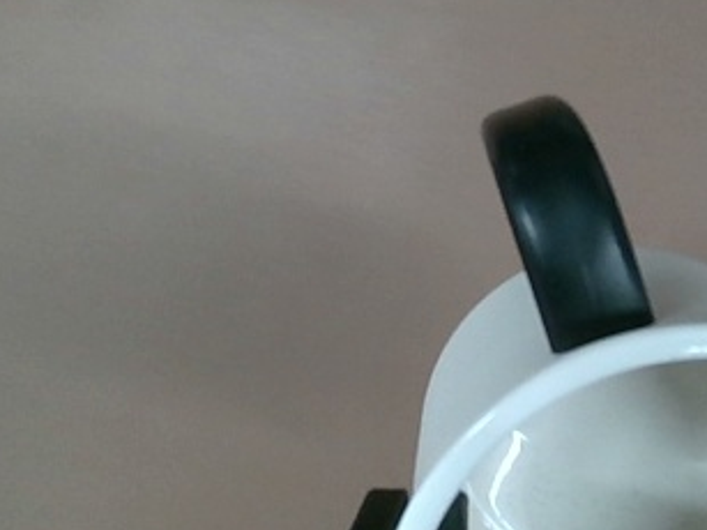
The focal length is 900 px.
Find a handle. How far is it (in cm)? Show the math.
Position in the image: (560, 222)
Edge pixels: (527, 101), (605, 337)
Span in pixels = sqrt((605 - 527)^2 + (337 - 101)^2) = 249 px
Real span: about 3.8 cm
Depth = focal length * real span / span in pixels = 900 * 3.8 / 249 = 13.7 cm
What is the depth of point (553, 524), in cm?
21.6
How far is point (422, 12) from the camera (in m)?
0.434
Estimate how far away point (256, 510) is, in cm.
45.6
